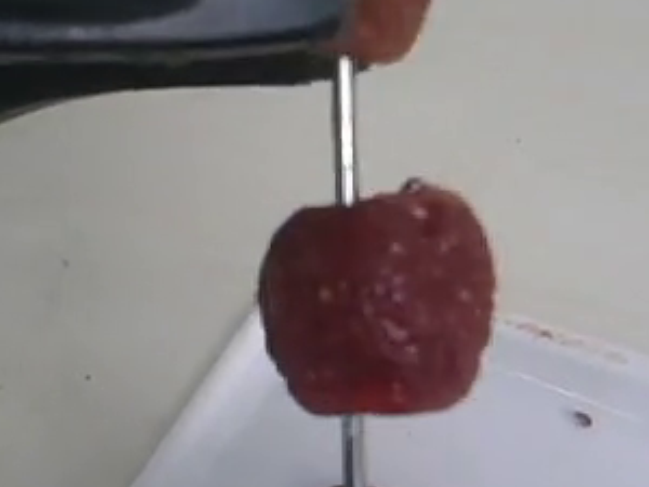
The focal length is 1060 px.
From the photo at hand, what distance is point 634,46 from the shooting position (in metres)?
0.335

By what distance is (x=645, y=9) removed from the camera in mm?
342

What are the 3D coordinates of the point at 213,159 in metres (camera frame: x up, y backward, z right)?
(0.034, -0.434, -0.045)

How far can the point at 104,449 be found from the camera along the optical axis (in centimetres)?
36.7

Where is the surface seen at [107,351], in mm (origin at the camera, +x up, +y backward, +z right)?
(-41, -398, -81)

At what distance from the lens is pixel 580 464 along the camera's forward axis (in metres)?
0.257

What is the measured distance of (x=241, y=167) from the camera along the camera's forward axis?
41.8 centimetres

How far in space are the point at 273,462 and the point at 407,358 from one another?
21.9 cm

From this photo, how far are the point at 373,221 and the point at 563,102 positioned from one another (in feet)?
0.814

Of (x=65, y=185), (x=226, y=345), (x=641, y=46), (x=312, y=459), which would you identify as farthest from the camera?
(x=65, y=185)

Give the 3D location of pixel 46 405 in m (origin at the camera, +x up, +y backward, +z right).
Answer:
(-0.061, -0.400, -0.104)

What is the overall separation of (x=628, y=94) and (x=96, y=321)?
0.215 metres

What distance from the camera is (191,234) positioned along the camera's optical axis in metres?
0.412

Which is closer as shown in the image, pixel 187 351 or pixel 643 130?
pixel 643 130

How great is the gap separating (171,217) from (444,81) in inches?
4.81

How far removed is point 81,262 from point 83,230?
20mm

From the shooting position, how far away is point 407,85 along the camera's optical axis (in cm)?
38.9

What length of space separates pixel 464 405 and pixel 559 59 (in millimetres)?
128

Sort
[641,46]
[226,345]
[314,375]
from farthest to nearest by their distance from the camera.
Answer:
[226,345]
[641,46]
[314,375]

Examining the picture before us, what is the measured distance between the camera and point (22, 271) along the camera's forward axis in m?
0.468

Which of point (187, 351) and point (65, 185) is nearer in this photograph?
point (187, 351)

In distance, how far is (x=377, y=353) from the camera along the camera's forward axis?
0.103m
